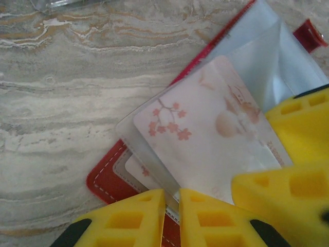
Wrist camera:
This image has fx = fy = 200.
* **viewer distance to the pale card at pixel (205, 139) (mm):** 93
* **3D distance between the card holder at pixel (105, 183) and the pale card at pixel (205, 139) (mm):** 49
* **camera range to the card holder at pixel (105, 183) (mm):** 88
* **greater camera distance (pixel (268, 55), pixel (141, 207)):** pixel (268, 55)
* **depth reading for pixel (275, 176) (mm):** 69
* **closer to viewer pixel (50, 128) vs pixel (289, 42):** pixel (50, 128)
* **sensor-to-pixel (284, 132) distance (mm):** 101
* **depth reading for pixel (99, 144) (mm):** 90
